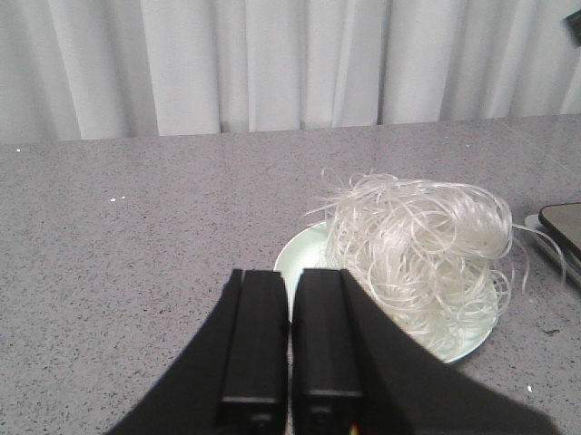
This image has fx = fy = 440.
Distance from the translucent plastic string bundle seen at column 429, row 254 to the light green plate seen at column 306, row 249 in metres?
0.132 meters
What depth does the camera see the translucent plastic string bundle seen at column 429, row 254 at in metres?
0.332 meters
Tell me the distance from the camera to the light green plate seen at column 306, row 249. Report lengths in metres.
0.430 meters
